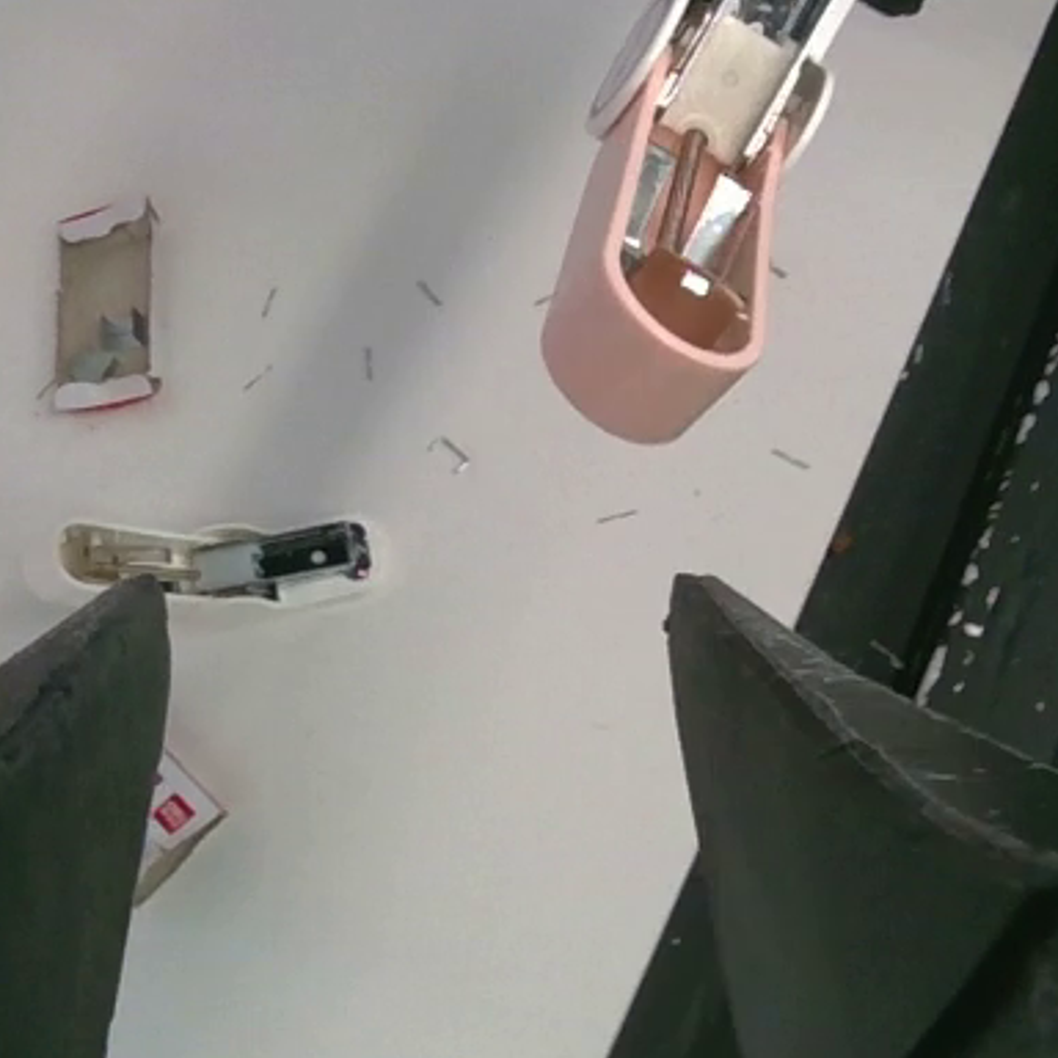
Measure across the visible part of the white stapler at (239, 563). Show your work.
True span ≈ 9.6 cm
Edges: (62, 567), (373, 561)
Span in pixels = √((373 − 62)² + (567 − 561)²) = 311 px
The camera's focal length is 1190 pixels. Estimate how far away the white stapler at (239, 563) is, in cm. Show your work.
Depth = focal length × true span ÷ span in pixels = 1190 × 9.6 ÷ 311 = 36.7 cm
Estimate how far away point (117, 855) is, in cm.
12.2
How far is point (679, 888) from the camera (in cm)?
34.5
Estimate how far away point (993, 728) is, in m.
0.344
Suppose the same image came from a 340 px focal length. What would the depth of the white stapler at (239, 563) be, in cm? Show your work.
Depth = focal length × true span ÷ span in pixels = 340 × 9.6 ÷ 311 = 10.5 cm
